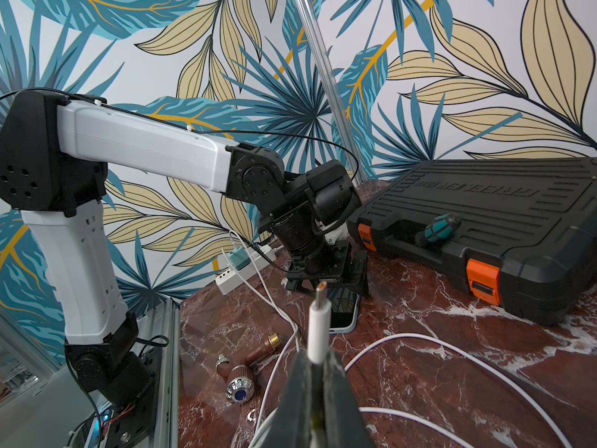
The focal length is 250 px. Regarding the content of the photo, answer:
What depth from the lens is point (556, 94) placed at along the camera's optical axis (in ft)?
1.23

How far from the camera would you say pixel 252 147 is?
32.8cm

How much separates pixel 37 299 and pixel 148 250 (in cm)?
24.9

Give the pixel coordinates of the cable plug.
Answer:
(319, 317)

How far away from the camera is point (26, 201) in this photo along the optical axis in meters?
0.30

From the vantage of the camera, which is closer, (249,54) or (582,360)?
(582,360)

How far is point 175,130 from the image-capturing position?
11.67 inches

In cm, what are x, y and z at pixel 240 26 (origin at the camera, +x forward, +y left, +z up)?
(70.3, 15.7, 51.1)

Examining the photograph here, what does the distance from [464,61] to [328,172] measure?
1.331 feet

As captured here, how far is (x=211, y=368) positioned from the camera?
456 millimetres

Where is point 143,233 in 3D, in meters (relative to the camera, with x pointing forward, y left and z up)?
(0.709, 0.413, -0.023)

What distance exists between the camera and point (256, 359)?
0.41 metres

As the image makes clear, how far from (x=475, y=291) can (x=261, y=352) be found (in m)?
0.33

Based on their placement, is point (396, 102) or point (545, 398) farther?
point (396, 102)

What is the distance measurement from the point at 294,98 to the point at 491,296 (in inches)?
28.65

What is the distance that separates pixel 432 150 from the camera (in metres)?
0.62

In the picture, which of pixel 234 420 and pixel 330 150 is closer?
pixel 234 420

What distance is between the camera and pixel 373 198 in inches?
21.58
